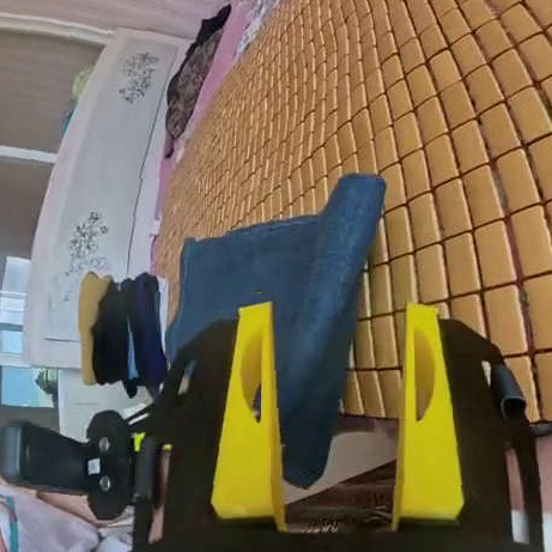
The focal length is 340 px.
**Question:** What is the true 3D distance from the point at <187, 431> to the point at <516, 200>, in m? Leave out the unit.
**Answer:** 0.171

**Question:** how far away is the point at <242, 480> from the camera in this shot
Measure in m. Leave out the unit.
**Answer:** 0.062

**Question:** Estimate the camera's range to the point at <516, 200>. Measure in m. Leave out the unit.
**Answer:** 0.137

